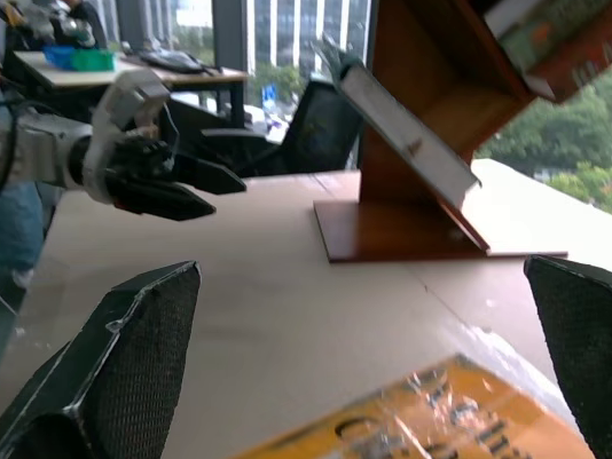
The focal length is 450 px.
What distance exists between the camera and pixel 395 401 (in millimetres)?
270

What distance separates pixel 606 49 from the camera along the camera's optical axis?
0.346 meters

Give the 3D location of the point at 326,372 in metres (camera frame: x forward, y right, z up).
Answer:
(0.329, 0.015, -0.103)

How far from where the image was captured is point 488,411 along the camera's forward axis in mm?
260

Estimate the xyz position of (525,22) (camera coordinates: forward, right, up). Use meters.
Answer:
(0.380, 0.190, 0.180)

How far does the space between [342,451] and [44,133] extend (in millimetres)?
350

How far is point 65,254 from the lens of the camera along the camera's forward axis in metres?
0.467

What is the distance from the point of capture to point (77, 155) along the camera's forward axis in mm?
396

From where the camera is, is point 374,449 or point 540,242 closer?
point 374,449

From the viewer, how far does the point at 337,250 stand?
48.5cm

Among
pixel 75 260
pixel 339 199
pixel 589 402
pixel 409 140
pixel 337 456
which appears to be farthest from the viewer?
pixel 339 199

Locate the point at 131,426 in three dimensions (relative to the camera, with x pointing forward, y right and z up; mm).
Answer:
(69, -26, -29)

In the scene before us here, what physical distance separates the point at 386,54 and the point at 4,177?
1.370 feet

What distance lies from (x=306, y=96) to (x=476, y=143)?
2.708ft

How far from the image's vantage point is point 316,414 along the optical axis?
29.2 centimetres

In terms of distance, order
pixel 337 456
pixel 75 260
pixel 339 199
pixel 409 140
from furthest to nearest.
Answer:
pixel 339 199 > pixel 75 260 > pixel 409 140 > pixel 337 456

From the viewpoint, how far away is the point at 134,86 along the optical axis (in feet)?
1.182

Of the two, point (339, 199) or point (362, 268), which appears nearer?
point (362, 268)

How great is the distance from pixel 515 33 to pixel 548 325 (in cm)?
37.4

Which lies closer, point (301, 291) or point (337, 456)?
point (337, 456)

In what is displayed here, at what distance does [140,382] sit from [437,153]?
1.078ft

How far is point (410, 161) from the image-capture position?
1.198 feet

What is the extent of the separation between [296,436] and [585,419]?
0.194 metres
